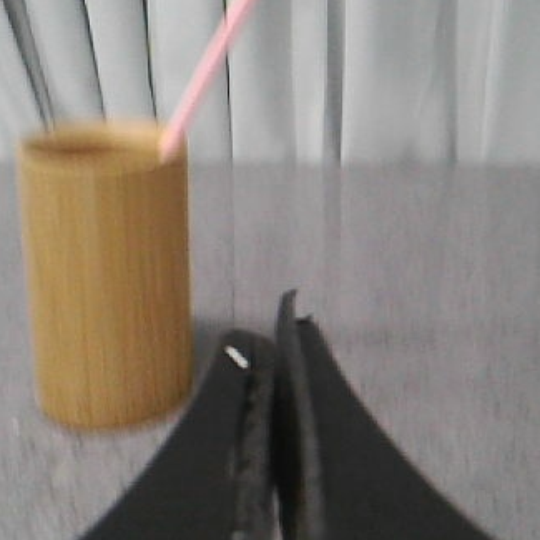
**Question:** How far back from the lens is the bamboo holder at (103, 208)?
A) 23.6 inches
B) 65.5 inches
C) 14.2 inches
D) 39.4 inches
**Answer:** C

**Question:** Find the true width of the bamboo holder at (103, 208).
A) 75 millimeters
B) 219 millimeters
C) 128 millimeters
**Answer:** A

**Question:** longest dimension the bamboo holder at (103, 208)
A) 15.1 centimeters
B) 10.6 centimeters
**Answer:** A

